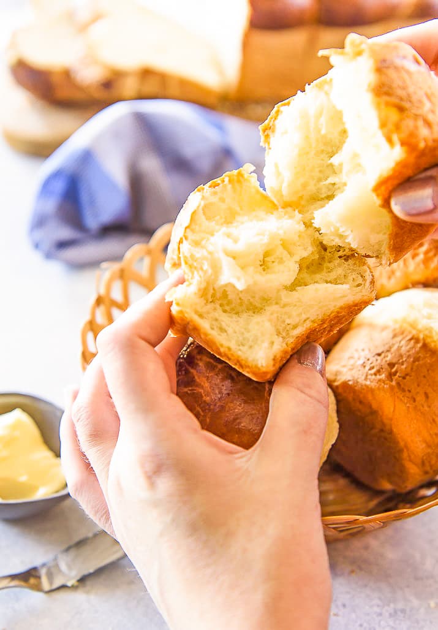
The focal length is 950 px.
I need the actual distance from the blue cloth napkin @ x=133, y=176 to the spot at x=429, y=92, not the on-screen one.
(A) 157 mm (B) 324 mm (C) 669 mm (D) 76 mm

B

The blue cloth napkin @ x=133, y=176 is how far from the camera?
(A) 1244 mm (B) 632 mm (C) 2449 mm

B

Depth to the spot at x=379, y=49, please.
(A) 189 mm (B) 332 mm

B

